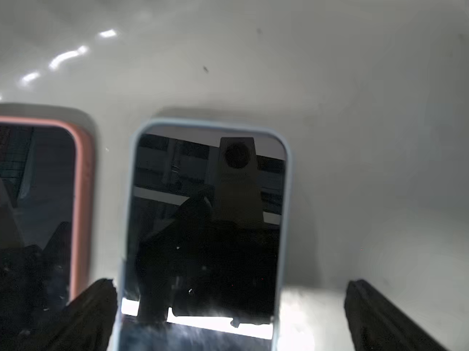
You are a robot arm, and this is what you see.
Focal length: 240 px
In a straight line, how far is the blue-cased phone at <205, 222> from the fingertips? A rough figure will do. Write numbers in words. Three centimetres.
